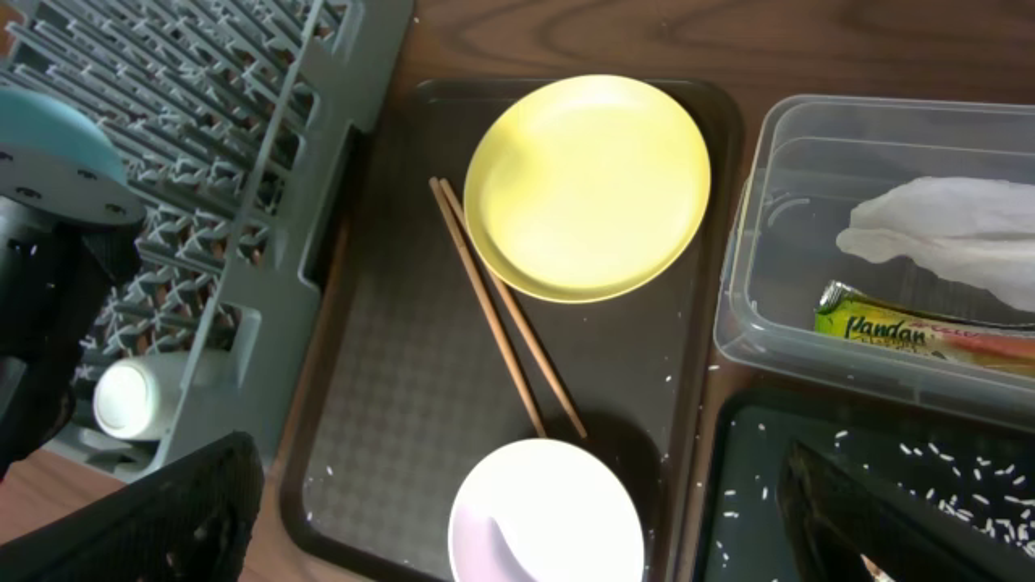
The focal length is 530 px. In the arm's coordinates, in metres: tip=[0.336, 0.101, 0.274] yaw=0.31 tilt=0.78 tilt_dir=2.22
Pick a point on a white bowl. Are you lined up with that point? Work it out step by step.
White bowl: at (544, 522)
Going straight down, the gripper lands at: (644, 457)
Error right in the image ≈ -0.065 m
Error up in the image ≈ -0.042 m
Image right, in the arm's axes = (cos(yaw), sin(yaw)) = (cos(0.31), sin(0.31)) = (0.952, 0.305)
Image up, in the arm's axes = (-sin(yaw), cos(yaw)) = (-0.305, 0.952)
Move = error right × image right + error up × image up = -0.065 × (0.952, 0.305) + (-0.042) × (-0.305, 0.952) = (-0.049, -0.060) m
Goal = tip + move = (0.336, 0.101) + (-0.049, -0.060) = (0.287, 0.041) m
Length of the move = √((-0.049)² + (-0.060)²) = 0.077 m
Lined up (within 0.02 m)? 0.077 ≥ 0.02, so no
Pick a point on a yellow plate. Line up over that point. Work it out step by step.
Yellow plate: at (587, 185)
Going straight down, the gripper lands at: (644, 457)
Error right in the image ≈ -0.031 m
Error up in the image ≈ 0.203 m
Image right, in the arm's axes = (cos(yaw), sin(yaw)) = (cos(0.31), sin(0.31)) = (0.952, 0.305)
Image up, in the arm's axes = (-sin(yaw), cos(yaw)) = (-0.305, 0.952)
Move = error right × image right + error up × image up = -0.031 × (0.952, 0.305) + 0.203 × (-0.305, 0.952) = (-0.091, 0.184) m
Goal = tip + move = (0.336, 0.101) + (-0.091, 0.184) = (0.245, 0.285) m
Length of the move = √((-0.091)² + 0.184²) = 0.205 m
Lined up already (within 0.02 m)? 0.205 ≥ 0.02, so no
